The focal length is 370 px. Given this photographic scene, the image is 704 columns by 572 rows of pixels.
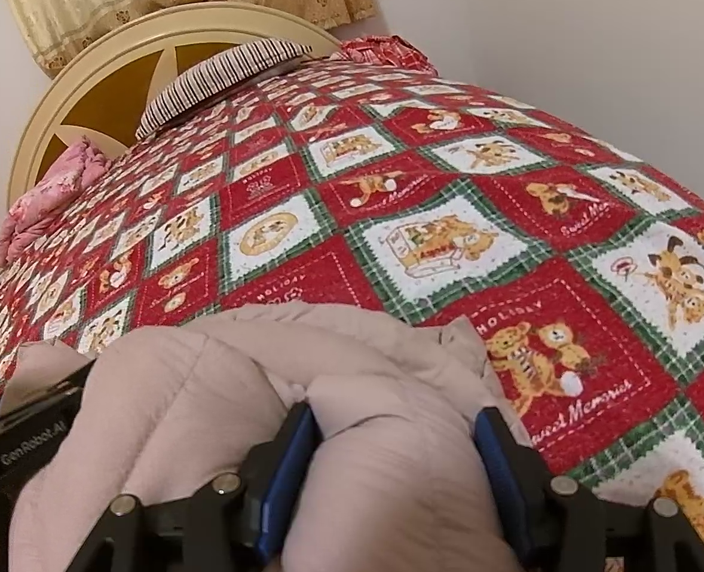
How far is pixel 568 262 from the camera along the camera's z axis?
0.550ft

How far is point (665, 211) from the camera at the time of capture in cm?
18.7

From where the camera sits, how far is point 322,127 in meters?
0.445

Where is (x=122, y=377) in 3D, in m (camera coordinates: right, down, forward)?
(-0.085, 0.030, 0.112)

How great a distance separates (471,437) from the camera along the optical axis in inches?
3.77

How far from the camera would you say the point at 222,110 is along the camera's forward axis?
90.9 centimetres

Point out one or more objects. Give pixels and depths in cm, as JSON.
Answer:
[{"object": "jacket", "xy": [204, 393], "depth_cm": 11.1}]

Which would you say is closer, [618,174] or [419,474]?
[419,474]

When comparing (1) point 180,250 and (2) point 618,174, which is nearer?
(2) point 618,174

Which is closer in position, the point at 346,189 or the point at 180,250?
the point at 346,189

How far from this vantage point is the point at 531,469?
0.235 feet

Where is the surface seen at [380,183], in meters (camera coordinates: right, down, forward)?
(0.021, -0.078, 0.271)

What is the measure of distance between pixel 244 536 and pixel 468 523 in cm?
4.9

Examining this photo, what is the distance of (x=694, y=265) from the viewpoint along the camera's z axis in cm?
13.9

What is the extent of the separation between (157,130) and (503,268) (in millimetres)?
1310

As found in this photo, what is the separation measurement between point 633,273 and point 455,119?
0.262m

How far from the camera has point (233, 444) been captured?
0.325 ft

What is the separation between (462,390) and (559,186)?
0.543 feet
